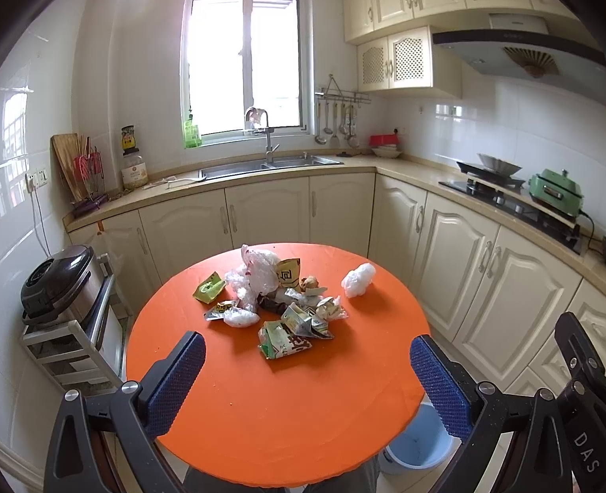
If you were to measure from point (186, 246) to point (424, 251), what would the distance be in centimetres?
128.1

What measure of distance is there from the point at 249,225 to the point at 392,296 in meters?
0.95

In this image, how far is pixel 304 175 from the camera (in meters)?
1.34

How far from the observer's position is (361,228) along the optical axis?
5.442ft

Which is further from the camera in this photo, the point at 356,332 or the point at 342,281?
the point at 342,281

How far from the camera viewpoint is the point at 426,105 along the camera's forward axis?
59.02 inches

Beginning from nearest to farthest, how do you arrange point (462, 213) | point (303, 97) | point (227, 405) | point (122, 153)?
point (227, 405), point (462, 213), point (122, 153), point (303, 97)

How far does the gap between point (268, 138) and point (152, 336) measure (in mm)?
1488

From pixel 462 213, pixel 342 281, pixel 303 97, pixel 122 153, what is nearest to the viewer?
pixel 342 281

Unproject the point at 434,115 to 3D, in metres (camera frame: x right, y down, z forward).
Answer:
(0.947, -0.974, 1.472)

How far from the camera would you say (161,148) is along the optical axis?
142.6 centimetres

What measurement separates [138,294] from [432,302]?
5.554 feet

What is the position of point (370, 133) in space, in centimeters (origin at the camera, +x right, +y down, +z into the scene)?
(56.5, -97.2, 193.5)

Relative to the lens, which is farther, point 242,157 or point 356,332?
point 242,157

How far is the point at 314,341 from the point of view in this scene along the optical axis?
43.6cm

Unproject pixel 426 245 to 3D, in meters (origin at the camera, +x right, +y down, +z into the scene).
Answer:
(0.669, -0.016, 1.242)

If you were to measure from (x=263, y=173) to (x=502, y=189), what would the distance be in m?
1.18

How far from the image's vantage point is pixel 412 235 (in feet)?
4.38

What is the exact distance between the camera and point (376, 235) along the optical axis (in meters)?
1.64

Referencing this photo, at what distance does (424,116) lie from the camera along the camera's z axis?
5.107 ft

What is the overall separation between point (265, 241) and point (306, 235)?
25.8 cm

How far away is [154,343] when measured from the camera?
0.42 m

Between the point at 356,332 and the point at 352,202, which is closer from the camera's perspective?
the point at 356,332
